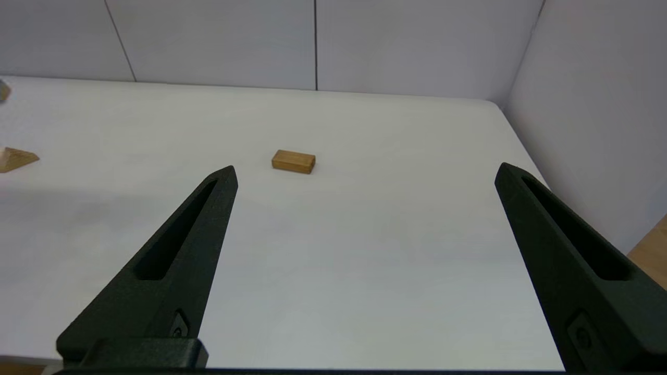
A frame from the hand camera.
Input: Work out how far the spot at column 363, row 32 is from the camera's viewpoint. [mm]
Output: 600 mm
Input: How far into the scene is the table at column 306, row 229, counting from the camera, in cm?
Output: 40 cm
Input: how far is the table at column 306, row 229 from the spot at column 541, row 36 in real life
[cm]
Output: 50 cm
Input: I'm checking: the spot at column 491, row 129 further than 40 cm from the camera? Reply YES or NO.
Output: YES
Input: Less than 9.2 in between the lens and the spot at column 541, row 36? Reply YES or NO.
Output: NO
